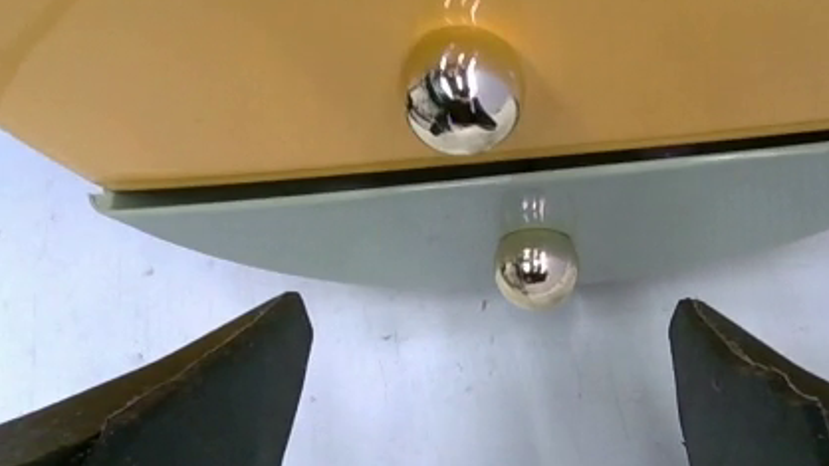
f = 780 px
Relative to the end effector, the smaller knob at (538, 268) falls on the right.
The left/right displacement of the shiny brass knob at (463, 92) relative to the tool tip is 0.2 cm left.
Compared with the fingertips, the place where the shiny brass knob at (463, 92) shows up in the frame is higher.
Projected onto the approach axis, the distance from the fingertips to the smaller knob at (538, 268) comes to 2.3 cm.
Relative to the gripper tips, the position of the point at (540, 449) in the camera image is lower.
